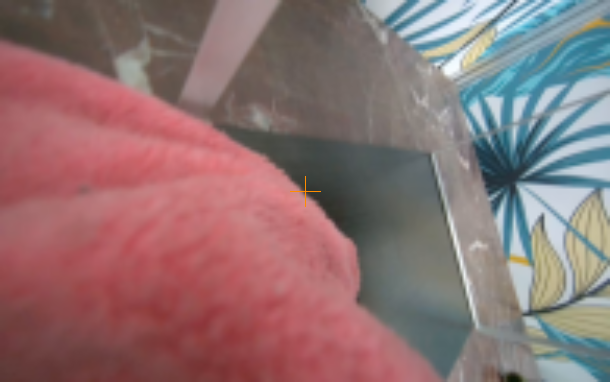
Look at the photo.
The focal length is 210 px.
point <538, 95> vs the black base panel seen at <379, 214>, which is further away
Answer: Point <538, 95>.
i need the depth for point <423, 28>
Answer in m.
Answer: Approximately 0.377 m.
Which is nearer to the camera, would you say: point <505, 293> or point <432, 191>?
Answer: Point <432, 191>.
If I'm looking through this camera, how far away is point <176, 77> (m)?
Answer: Approximately 0.104 m.
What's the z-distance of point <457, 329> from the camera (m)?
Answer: Approximately 0.244 m.
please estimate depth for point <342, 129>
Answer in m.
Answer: Approximately 0.184 m.
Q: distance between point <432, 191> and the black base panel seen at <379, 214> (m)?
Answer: Approximately 0.147 m.
